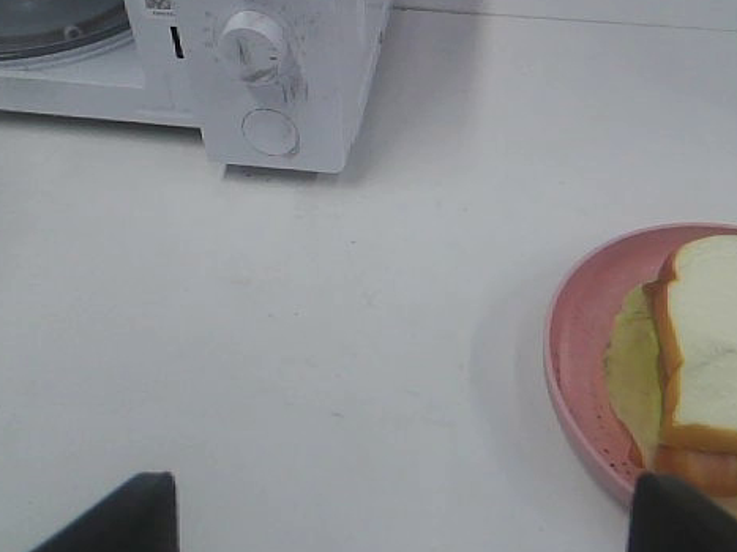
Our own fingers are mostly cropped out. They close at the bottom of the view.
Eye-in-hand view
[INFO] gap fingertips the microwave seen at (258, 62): 38 cm
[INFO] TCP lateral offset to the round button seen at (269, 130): Left by 8 cm
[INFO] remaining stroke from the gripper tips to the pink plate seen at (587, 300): 32 cm
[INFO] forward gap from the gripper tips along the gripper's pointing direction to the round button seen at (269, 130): 41 cm
